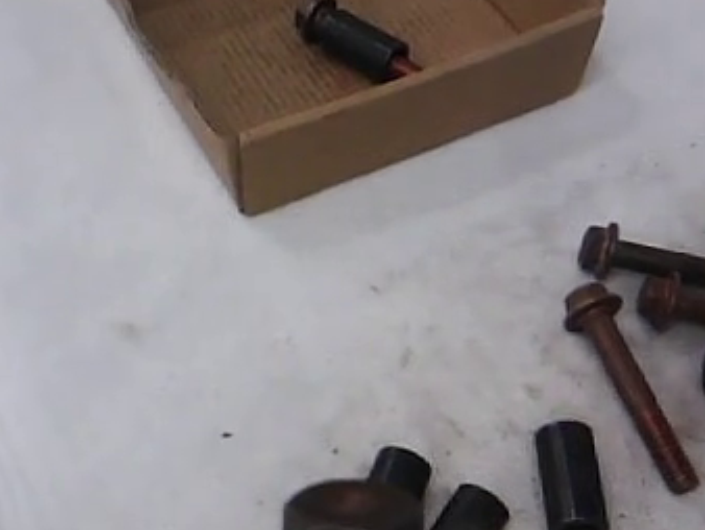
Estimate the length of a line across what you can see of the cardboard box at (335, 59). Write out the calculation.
Physical size ≈ 16.9 cm
Edges: (149, 59), (589, 59)
Apparent size = 589 - 149 = 440 px
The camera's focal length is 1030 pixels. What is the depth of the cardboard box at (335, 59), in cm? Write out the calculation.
Distance = focal length * physical size / apparent size = 1030 * 16.9 / 440 = 39.6 cm
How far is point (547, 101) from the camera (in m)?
0.414
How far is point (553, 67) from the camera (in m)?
0.398
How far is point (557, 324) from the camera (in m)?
0.355
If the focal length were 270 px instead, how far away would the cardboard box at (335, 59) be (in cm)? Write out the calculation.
Distance = focal length * physical size / apparent size = 270 * 16.9 / 440 = 10.4 cm
